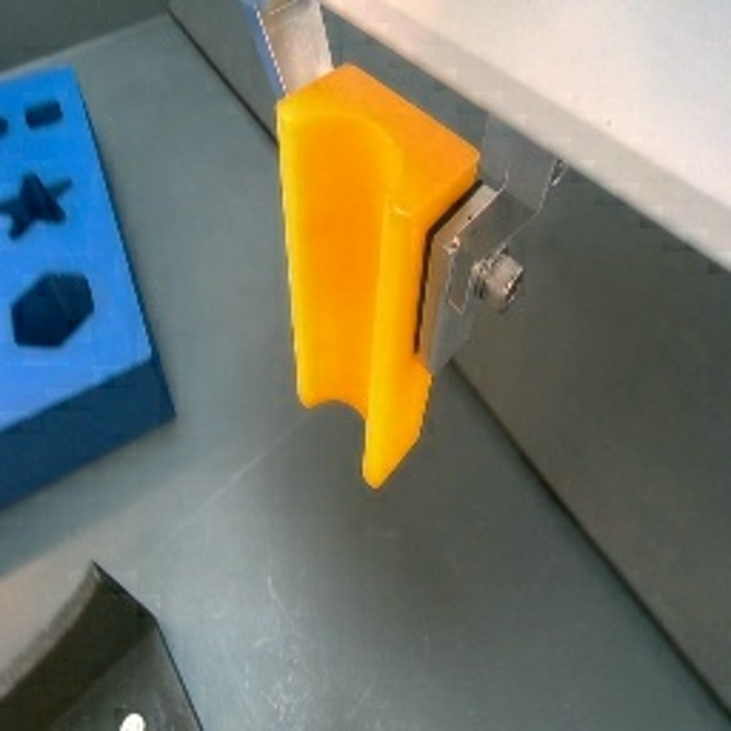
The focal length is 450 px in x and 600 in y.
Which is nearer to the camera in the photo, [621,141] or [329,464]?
[621,141]

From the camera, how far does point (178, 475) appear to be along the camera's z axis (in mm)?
259

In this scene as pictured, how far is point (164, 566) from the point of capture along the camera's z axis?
0.237 metres

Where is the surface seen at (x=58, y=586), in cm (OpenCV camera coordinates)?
(-15.5, 8.6, 22.9)

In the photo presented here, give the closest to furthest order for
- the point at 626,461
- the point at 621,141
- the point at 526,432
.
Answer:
the point at 621,141 < the point at 626,461 < the point at 526,432

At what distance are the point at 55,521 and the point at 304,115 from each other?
22.9cm

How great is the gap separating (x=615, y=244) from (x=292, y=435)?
20.3 centimetres

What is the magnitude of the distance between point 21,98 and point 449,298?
1.180 ft

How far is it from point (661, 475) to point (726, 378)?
1.86 inches

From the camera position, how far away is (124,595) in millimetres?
185

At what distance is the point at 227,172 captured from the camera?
1.222 ft

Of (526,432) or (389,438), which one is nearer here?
(389,438)

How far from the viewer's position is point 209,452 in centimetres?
26.7

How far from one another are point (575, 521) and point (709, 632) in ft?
0.229

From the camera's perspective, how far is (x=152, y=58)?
0.435 meters

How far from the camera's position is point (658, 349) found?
234 mm

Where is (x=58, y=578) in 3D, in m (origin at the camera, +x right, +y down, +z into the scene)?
(-0.156, 0.084, 0.231)

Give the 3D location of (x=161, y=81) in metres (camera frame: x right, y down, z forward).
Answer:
(-0.186, -0.203, 0.420)

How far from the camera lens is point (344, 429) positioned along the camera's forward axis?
0.280 m

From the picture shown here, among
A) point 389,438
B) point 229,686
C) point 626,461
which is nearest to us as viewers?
point 389,438

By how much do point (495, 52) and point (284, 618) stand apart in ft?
0.715

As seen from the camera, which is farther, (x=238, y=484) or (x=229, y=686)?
(x=238, y=484)

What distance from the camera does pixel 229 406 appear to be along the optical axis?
280 mm
